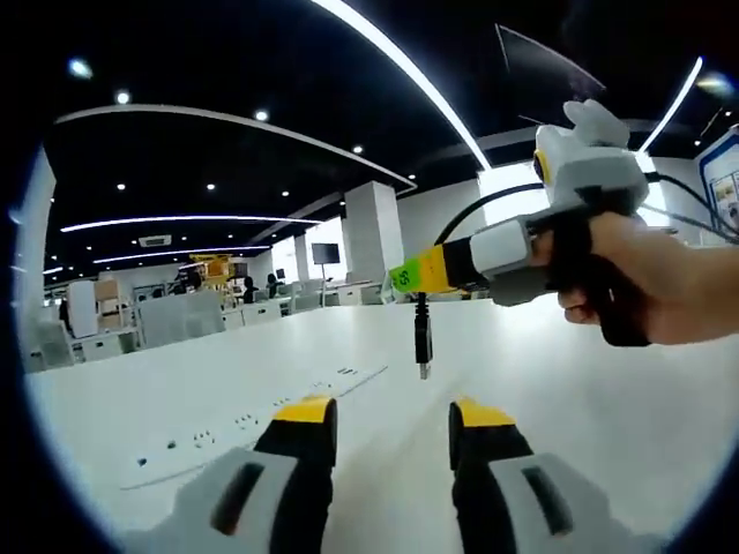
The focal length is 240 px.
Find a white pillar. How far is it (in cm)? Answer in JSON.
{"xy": [373, 224], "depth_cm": 413.1}
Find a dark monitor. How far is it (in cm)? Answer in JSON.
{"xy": [325, 251], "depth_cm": 397.8}
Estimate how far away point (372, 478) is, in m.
0.099
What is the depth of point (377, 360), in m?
0.291
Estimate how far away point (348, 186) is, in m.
4.646
